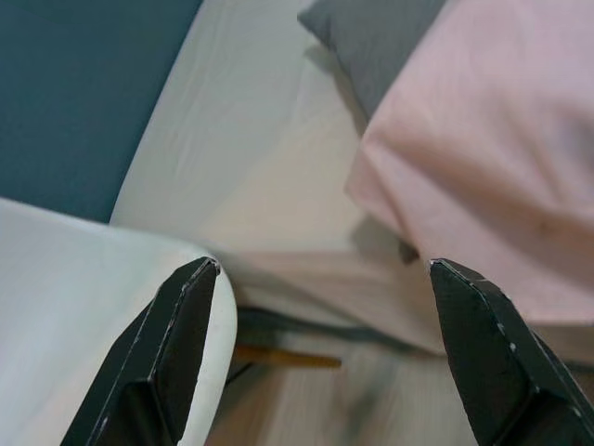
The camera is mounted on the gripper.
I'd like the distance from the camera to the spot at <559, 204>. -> 0.196 meters
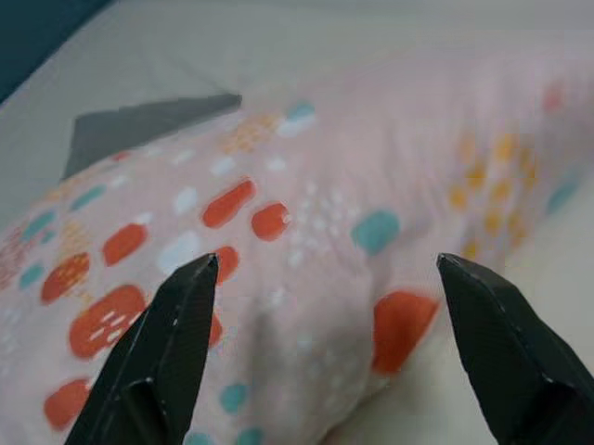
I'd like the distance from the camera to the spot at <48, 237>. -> 0.253 meters
